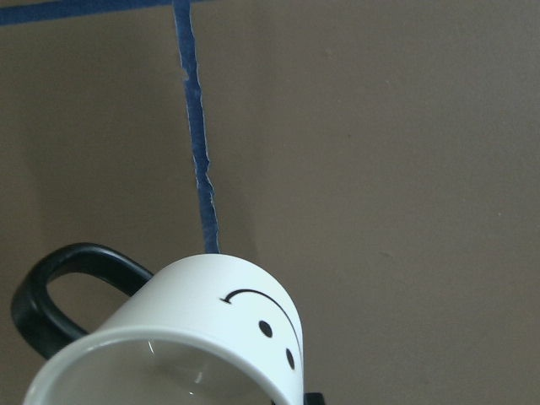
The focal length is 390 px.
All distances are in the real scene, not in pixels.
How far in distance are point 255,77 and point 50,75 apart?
120mm

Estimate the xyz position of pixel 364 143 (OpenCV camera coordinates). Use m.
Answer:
(0.056, -0.036, 0.232)

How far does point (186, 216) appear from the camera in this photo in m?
0.240

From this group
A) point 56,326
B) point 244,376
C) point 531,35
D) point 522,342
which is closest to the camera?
point 56,326

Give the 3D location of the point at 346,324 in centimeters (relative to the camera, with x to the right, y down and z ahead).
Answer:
(4.9, 7.7, 25.0)

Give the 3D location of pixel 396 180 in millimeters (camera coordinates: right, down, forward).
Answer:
(76, -14, 236)

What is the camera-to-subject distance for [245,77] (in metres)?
0.227

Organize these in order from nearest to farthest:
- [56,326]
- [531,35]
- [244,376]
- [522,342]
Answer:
[56,326] → [244,376] → [531,35] → [522,342]

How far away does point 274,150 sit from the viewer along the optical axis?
23.3 centimetres

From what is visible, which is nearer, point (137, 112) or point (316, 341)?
point (137, 112)

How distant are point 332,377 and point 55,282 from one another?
0.188m

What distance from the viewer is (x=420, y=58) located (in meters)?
0.225

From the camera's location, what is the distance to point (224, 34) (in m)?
0.223

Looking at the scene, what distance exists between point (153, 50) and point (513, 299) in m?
0.268

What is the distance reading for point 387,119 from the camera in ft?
0.755

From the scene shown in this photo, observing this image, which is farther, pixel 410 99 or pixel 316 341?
pixel 316 341

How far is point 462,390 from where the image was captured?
257 mm

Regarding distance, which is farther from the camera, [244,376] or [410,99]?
[410,99]

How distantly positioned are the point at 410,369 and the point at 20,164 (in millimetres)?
276

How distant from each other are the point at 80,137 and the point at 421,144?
203mm

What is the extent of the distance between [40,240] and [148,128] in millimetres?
99

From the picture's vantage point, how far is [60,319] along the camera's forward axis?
123mm

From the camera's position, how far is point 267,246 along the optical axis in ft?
0.796
